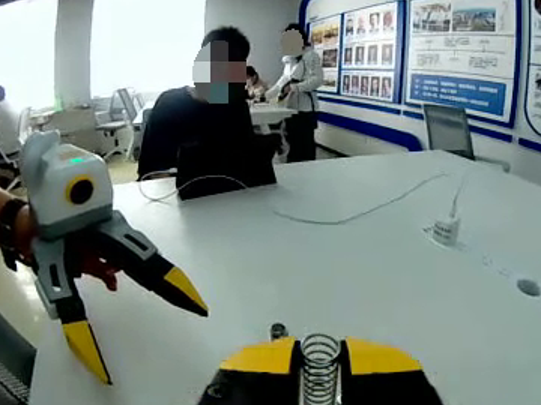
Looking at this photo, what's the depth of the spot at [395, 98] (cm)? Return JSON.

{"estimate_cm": 278.0}

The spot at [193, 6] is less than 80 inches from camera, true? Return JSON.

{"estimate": false}

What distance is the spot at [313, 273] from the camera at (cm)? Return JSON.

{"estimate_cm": 40.1}

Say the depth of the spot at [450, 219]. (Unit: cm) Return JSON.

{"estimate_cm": 43.8}

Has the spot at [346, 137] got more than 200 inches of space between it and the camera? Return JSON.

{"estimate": false}

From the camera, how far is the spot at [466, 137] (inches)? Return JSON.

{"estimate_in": 71.7}

